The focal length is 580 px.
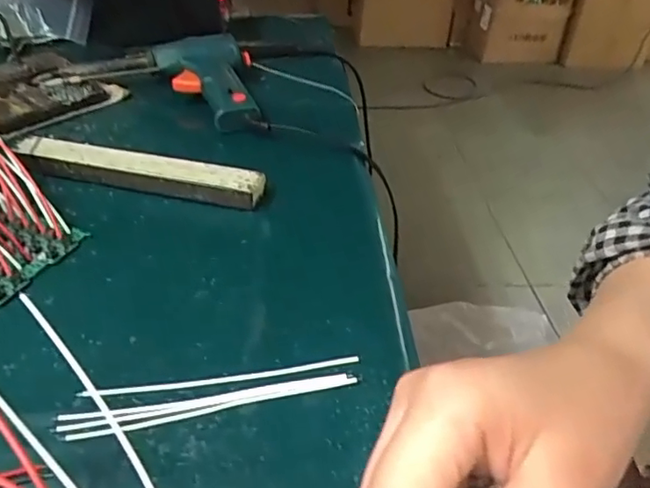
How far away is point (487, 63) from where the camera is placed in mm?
2552

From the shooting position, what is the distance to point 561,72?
2491mm

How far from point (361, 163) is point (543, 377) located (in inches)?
12.51

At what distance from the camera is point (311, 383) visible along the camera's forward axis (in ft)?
0.99

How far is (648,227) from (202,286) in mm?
259

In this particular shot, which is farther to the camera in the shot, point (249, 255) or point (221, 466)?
point (249, 255)

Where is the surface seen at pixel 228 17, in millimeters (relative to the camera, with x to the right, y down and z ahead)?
(-112, -264, 681)

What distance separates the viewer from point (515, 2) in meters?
2.32

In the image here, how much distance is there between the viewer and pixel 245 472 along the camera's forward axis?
264mm

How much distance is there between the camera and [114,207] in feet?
1.42

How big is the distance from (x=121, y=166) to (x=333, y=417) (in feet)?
0.86

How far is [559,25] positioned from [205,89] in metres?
2.34

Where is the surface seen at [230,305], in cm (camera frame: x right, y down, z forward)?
(-5.6, 3.7, 35.0)

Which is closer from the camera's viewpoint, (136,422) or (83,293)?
(136,422)

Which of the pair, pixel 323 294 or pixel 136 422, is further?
pixel 323 294

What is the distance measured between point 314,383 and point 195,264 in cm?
12.6

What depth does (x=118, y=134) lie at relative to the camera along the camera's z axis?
509mm

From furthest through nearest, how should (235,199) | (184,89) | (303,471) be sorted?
(184,89) → (235,199) → (303,471)

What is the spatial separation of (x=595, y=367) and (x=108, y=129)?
0.45 metres

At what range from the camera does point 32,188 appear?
39.4cm

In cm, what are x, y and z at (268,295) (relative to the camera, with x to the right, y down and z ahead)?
(-3.5, 3.1, 35.6)

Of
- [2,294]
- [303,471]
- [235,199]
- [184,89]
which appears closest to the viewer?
[303,471]

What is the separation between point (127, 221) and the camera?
41.9cm
